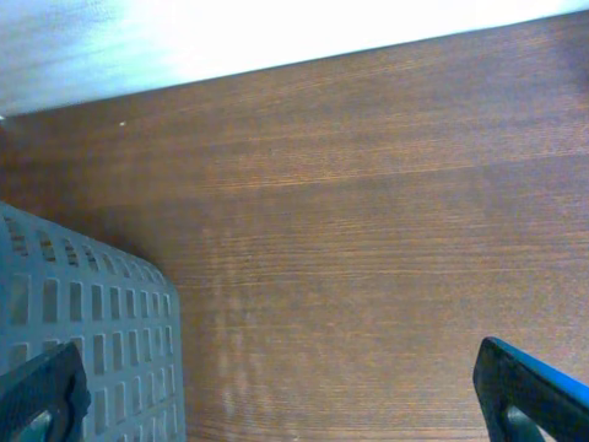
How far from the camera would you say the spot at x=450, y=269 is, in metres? The depth is 0.390 meters.
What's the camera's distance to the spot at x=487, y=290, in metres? Somewhere near 0.379 meters.
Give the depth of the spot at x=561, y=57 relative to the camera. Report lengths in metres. Somewhere near 0.406 meters.
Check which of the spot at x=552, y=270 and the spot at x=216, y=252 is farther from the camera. The spot at x=216, y=252, I'd say.
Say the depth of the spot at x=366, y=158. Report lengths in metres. Its depth is about 0.432 meters.
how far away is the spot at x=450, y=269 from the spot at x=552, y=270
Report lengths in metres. It's about 0.088 meters.
